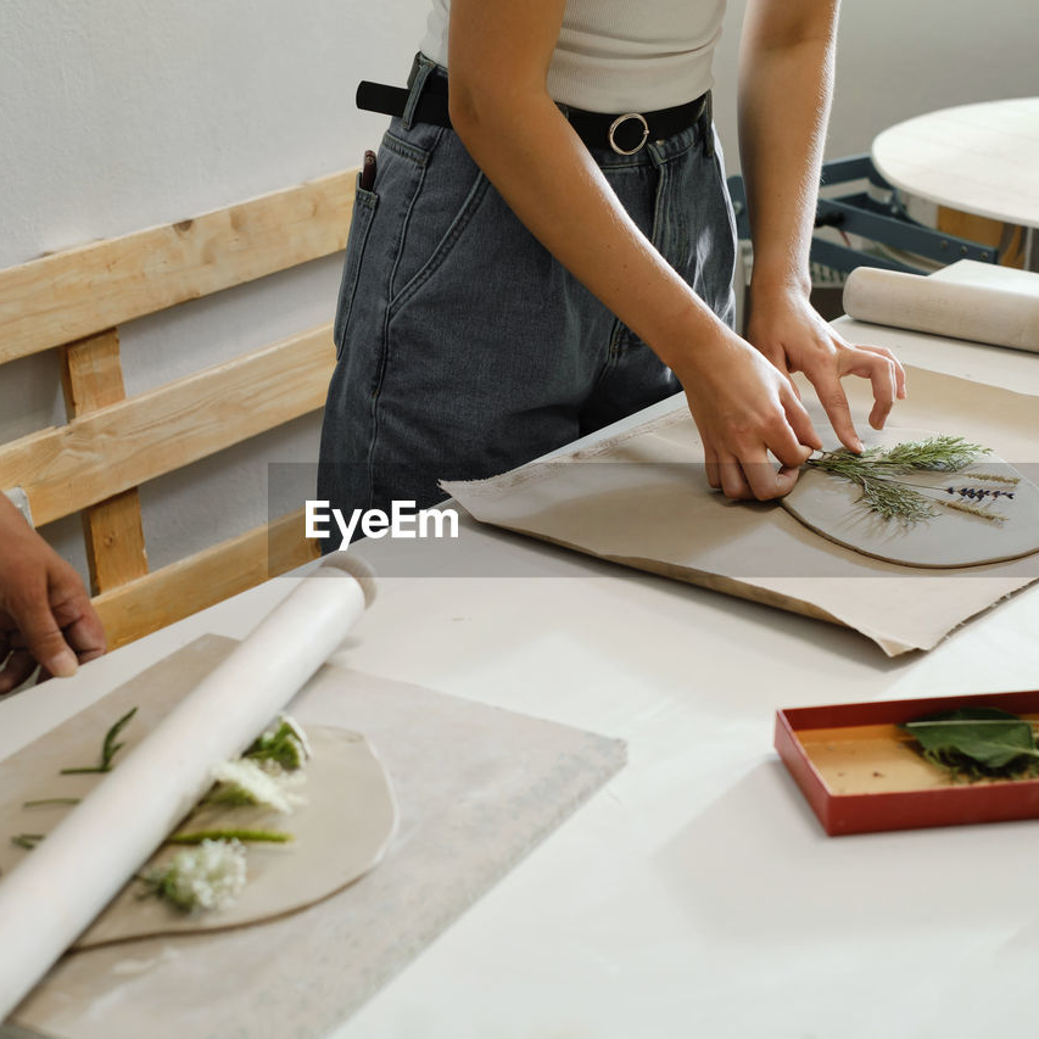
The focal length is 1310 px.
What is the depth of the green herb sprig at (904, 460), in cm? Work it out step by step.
Endpoints: (809, 467), (983, 447)
Actual size ≈ 15.2 cm
Apparent size = √((983 - 809)² + (467 - 447)²) = 175 px
Distance from the camera = focal length · actual size / apparent size = 1310 · 15.2 / 175 = 113.8 cm
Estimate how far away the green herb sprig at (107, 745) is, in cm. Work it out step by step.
Endpoints: (63, 775), (137, 709)
Actual size ≈ 5.9 cm
Apparent size = √((137 - 63)² + (775 - 709)²) = 99 px
Distance from the camera = focal length · actual size / apparent size = 1310 · 5.9 / 99 = 78.1 cm
